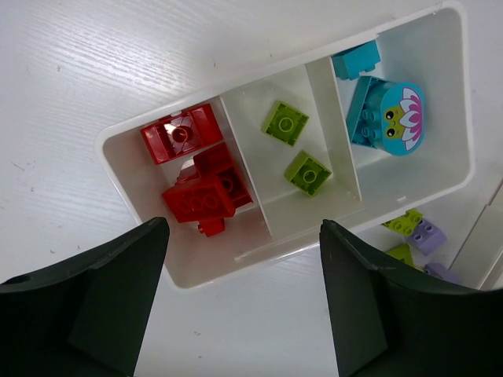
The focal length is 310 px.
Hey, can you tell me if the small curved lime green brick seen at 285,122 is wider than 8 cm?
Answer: No
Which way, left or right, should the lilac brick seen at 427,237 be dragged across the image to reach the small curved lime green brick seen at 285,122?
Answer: left
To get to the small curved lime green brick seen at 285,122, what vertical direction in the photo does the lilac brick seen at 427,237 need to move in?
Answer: up
